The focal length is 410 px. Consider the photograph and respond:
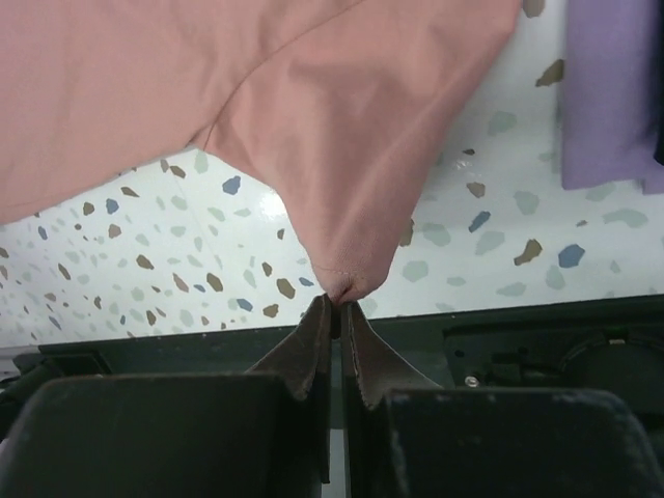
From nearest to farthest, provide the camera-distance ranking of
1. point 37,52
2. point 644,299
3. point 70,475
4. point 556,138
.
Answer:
point 70,475, point 556,138, point 644,299, point 37,52

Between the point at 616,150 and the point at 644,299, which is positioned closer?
the point at 616,150

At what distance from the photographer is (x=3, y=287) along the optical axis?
0.500 meters

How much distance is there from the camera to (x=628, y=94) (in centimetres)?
16.4

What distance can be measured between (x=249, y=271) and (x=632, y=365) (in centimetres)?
25.9

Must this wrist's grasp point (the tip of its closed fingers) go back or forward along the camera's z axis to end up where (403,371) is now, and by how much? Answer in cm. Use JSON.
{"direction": "back", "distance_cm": 6.9}

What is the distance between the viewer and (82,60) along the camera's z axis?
290 mm

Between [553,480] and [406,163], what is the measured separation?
0.174 metres

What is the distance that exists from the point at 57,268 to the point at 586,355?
49.0cm

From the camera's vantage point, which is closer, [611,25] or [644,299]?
[611,25]

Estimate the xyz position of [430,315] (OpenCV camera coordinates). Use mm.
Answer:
(63, 42, 285)

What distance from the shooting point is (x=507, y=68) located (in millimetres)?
198

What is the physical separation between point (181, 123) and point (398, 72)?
16.3cm

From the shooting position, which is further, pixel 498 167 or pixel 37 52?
pixel 37 52

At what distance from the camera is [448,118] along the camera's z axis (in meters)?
0.198

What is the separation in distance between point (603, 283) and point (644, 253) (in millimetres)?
26

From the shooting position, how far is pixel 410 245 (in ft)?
0.869

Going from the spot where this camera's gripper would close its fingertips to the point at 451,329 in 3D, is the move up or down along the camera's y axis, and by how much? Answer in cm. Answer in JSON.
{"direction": "down", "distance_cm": 3.3}

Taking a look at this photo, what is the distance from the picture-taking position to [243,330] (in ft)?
1.202

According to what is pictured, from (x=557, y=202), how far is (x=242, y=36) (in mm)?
203

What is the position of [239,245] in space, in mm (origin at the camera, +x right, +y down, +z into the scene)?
(-79, -8, 320)

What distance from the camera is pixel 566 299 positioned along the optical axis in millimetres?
243

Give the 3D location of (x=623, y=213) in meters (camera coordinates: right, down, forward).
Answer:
(0.147, -0.022, 0.210)

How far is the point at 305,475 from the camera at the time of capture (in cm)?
6.0

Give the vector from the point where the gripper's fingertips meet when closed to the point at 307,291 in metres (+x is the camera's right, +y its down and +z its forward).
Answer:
(-0.024, 0.010, 0.167)

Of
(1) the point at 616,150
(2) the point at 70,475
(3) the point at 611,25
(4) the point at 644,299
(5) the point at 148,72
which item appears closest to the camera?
(2) the point at 70,475

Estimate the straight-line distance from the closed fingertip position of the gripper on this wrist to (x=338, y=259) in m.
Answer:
0.018
